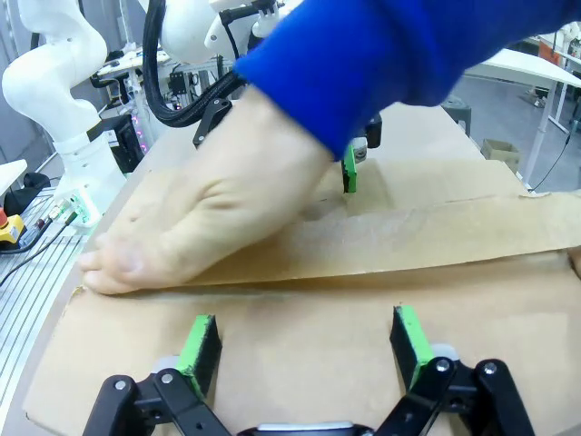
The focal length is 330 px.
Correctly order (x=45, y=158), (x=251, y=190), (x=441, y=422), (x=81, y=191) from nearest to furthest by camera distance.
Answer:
(x=441, y=422)
(x=251, y=190)
(x=81, y=191)
(x=45, y=158)

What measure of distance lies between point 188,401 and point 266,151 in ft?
0.311

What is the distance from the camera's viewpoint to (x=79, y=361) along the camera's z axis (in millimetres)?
135

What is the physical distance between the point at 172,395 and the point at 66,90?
593mm

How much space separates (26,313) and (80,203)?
249 mm

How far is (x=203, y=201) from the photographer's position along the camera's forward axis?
133mm

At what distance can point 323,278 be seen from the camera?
18.3cm

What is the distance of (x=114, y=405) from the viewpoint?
3.10 inches

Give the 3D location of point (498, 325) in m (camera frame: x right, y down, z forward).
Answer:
(0.100, 0.048, 0.132)

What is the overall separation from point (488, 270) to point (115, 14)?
16.410 ft

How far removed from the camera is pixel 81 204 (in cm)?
57.4

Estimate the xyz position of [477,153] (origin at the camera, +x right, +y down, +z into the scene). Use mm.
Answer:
(319, -123, 490)

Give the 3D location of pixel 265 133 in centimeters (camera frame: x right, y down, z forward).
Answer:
(-1.0, -3.7, 12.7)

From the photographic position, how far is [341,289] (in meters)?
0.176

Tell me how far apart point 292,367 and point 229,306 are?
57 mm

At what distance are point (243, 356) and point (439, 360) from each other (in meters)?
0.083

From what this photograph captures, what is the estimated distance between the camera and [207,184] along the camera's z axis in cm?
13.1

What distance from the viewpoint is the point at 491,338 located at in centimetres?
12.8

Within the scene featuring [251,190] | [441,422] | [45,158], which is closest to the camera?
[441,422]

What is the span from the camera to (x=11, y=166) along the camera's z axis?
689 millimetres

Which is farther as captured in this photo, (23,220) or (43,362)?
(23,220)

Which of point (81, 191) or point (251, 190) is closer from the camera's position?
point (251, 190)

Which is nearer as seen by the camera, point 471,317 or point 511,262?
point 471,317
